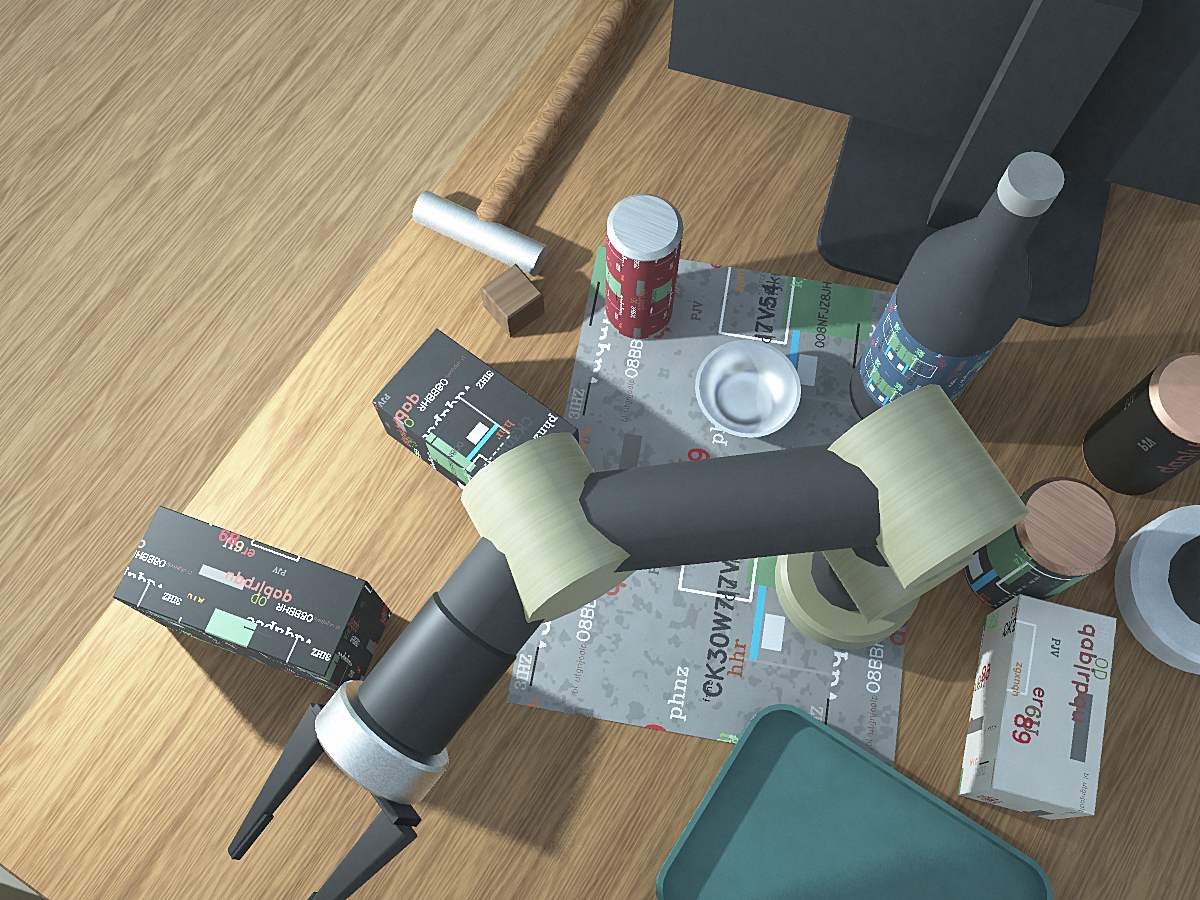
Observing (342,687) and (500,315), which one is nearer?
(342,687)

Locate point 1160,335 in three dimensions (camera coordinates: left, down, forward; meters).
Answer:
(-0.444, -0.091, 0.925)

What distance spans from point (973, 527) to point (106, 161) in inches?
59.43

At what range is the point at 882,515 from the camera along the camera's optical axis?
2.018ft

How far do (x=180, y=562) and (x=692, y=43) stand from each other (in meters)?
0.519

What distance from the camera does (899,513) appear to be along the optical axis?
23.94 inches

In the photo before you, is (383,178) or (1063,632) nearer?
(1063,632)

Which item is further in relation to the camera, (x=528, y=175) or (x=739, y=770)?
(x=528, y=175)

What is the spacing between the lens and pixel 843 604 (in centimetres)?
80.3

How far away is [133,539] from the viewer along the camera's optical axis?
59.59 inches

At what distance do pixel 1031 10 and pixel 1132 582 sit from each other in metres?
0.395

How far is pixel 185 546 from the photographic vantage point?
76.2 cm

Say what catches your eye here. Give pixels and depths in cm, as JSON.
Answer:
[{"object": "can", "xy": [642, 264], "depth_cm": 80.3}, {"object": "monitor", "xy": [976, 101], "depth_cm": 83.5}]

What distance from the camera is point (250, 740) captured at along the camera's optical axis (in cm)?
81.7

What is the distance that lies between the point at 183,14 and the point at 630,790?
1.493 meters

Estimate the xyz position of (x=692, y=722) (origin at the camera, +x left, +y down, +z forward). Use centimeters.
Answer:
(-6.5, 19.2, 82.1)

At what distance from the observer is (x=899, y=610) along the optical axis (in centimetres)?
81.3

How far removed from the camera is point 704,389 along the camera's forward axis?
2.922 feet
